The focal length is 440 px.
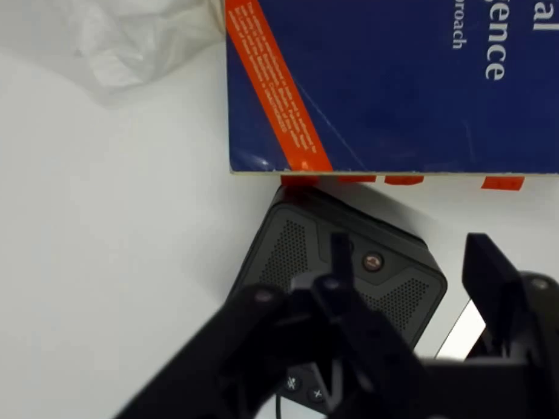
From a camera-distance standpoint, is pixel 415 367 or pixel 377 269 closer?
pixel 415 367

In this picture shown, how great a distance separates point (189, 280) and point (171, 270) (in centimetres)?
1.6

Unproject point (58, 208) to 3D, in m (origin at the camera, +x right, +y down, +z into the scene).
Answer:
(-0.166, -0.001, 0.355)

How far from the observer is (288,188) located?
12.47 inches

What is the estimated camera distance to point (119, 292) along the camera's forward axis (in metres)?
0.367

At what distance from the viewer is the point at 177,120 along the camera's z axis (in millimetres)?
331

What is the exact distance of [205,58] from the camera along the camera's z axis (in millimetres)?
318

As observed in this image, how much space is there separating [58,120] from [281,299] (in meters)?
0.286

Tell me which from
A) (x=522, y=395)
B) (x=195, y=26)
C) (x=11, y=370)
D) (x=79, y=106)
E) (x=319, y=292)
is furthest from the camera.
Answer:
(x=11, y=370)

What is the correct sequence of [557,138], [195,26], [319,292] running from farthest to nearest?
[195,26] → [557,138] → [319,292]

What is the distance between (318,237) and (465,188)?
124 mm

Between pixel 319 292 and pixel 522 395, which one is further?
pixel 319 292

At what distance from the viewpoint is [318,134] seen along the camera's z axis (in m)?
0.273

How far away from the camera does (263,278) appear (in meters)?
0.288

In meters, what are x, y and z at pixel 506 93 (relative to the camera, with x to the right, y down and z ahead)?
(0.139, -0.071, 0.259)

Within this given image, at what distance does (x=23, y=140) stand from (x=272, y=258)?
0.208 meters

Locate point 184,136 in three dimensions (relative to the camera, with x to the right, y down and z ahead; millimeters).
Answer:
(-68, -53, 333)

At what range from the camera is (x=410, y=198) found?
0.325m

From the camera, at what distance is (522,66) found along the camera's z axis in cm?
25.6

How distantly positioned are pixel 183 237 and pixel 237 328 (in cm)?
25.3

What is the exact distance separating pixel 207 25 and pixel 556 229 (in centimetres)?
29.0

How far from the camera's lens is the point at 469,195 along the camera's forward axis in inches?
12.58

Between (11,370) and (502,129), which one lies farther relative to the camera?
(11,370)
